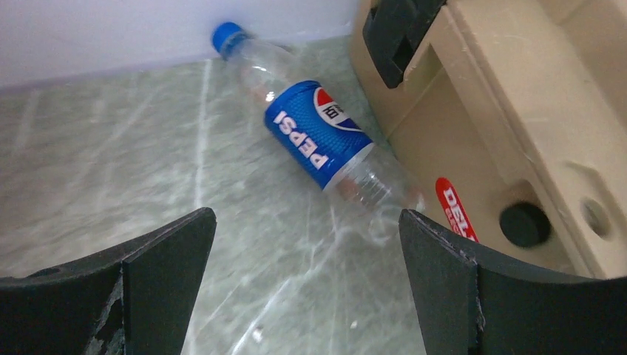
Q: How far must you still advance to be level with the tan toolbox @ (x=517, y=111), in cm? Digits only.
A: 1.7
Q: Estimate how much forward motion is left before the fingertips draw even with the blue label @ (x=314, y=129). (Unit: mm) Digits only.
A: 103
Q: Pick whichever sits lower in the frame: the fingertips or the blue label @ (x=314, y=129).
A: the fingertips
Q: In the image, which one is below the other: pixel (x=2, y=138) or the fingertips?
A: the fingertips
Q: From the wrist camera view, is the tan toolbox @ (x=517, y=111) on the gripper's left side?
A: no
